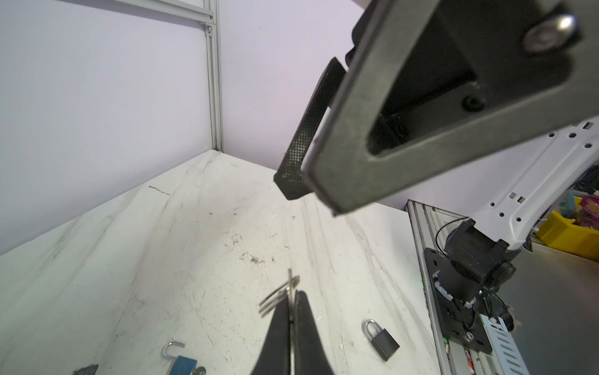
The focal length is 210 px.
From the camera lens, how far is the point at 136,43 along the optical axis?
0.479 meters

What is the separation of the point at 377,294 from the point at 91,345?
1.436ft

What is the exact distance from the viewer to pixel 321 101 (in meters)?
0.122

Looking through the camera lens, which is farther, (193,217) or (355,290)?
(193,217)

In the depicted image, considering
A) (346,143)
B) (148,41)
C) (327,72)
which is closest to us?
(346,143)

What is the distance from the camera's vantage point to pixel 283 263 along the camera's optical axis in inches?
16.57

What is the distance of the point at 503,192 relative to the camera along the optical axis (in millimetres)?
332

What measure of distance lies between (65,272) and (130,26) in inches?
18.60

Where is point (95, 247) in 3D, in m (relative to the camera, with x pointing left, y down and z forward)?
(0.367, 0.109, 0.389)

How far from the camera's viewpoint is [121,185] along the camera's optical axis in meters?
0.530

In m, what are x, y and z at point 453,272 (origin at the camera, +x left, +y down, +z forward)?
(-0.296, 0.153, 0.391)

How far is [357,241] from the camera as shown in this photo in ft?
1.651

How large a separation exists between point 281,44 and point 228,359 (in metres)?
0.694

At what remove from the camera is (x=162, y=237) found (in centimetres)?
43.1

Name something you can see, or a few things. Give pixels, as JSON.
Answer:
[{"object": "key ring", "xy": [280, 295]}]

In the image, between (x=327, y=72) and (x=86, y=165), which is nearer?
(x=327, y=72)

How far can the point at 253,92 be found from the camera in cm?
70.8

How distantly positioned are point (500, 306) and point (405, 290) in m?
0.167
